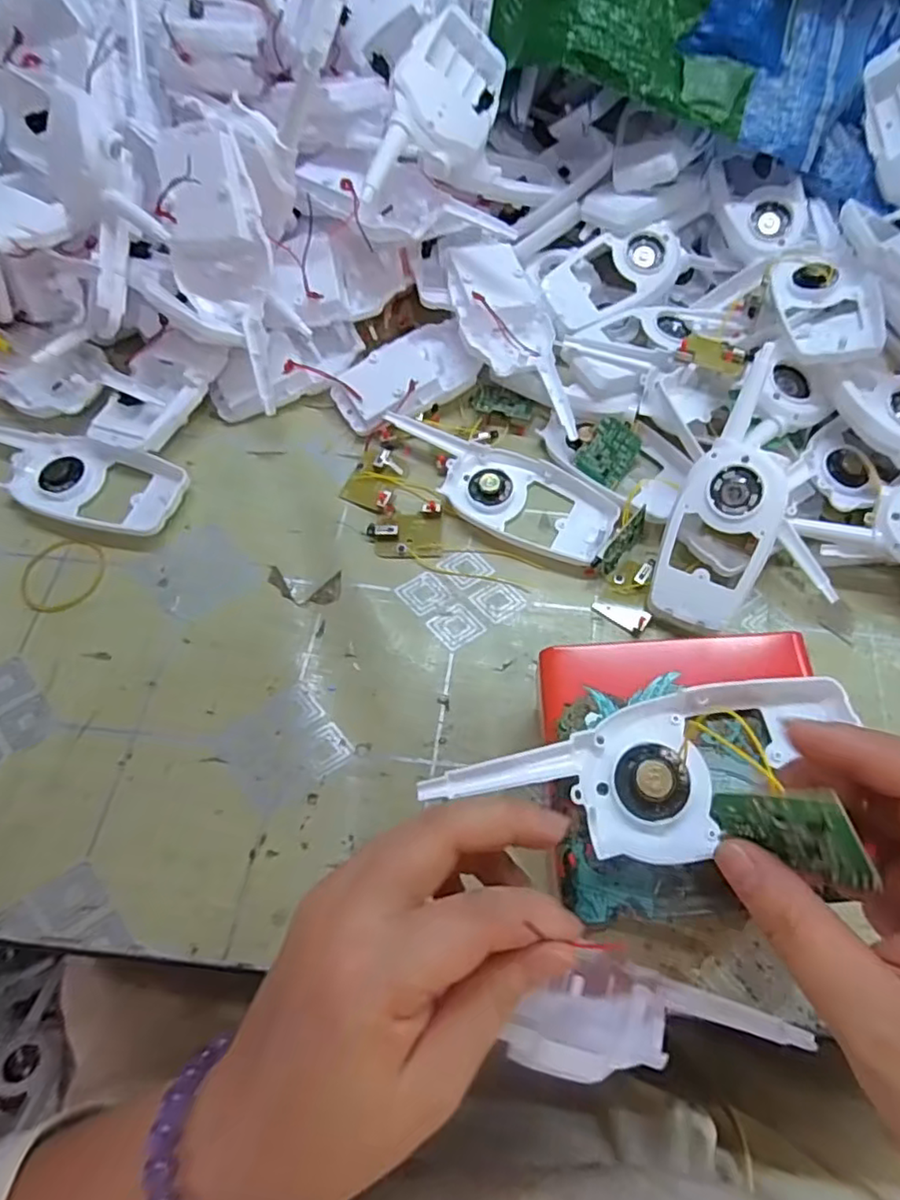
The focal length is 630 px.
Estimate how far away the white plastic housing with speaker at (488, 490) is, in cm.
41.0
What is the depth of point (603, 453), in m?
0.42
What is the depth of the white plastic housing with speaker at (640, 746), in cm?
24.3
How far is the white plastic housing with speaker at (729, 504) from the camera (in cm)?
36.3
